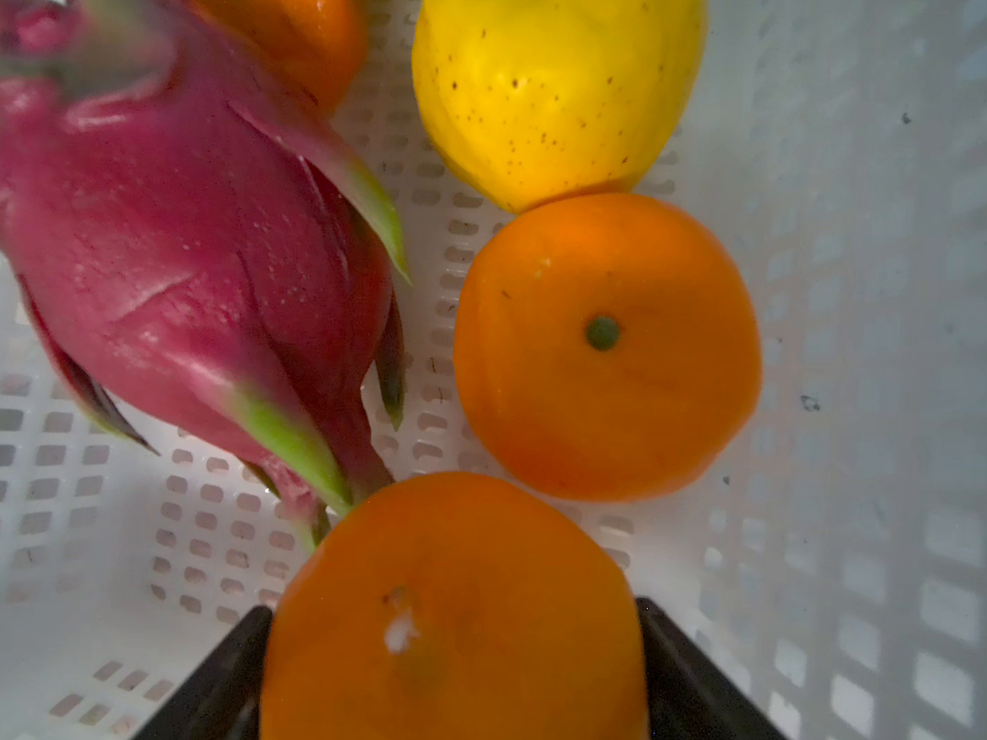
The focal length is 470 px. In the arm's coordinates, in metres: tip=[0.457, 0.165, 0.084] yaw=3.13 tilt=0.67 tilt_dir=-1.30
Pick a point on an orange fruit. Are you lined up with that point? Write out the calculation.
Orange fruit: pixel (457, 624)
Going straight down, the gripper lands at: (439, 627)
Error right in the picture ~ 0.009 m
Error up in the picture ~ 0.010 m
Picture right, in the arm's axes = (cos(yaw), sin(yaw)) = (cos(3.13), sin(3.13)) = (-1.000, 0.012)
Picture up, in the arm's axes = (-sin(yaw), cos(yaw)) = (-0.012, -1.000)
Move = error right * picture right + error up * picture up = 0.009 * (-1.000, 0.012) + 0.010 * (-0.012, -1.000) = (-0.009, -0.010) m
Goal = tip + move = (0.457, 0.165) + (-0.009, -0.010) = (0.448, 0.155) m
Length of the move = sqrt((-0.009)**2 + (-0.010)**2) = 0.013 m
Lined up (within 0.02 m)? 0.013 < 0.02, so yes
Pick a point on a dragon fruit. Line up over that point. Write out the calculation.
Dragon fruit: pixel (191, 224)
Going straight down, the gripper lands at: (439, 627)
Error right in the picture ~ -0.038 m
Error up in the picture ~ 0.071 m
Picture right, in the arm's axes = (cos(yaw), sin(yaw)) = (cos(3.13), sin(3.13)) = (-1.000, 0.012)
Picture up, in the arm's axes = (-sin(yaw), cos(yaw)) = (-0.012, -1.000)
Move = error right * picture right + error up * picture up = -0.038 * (-1.000, 0.012) + 0.071 * (-0.012, -1.000) = (0.037, -0.071) m
Goal = tip + move = (0.457, 0.165) + (0.037, -0.071) = (0.494, 0.094) m
Length of the move = sqrt(0.037**2 + (-0.071)**2) = 0.080 m
Lined up to begin with (within 0.02 m)? 0.080 >= 0.02, so no
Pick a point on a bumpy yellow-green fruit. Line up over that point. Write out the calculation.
Bumpy yellow-green fruit: pixel (559, 34)
Going straight down, the gripper lands at: (439, 627)
Error right in the picture ~ 0.029 m
Error up in the picture ~ 0.110 m
Picture right, in the arm's axes = (cos(yaw), sin(yaw)) = (cos(3.13), sin(3.13)) = (-1.000, 0.012)
Picture up, in the arm's axes = (-sin(yaw), cos(yaw)) = (-0.012, -1.000)
Move = error right * picture right + error up * picture up = 0.029 * (-1.000, 0.012) + 0.110 * (-0.012, -1.000) = (-0.030, -0.110) m
Goal = tip + move = (0.457, 0.165) + (-0.030, -0.110) = (0.427, 0.055) m
Length of the move = sqrt((-0.030)**2 + (-0.110)**2) = 0.114 m
Lined up to begin with (within 0.02 m)? 0.114 >= 0.02, so no
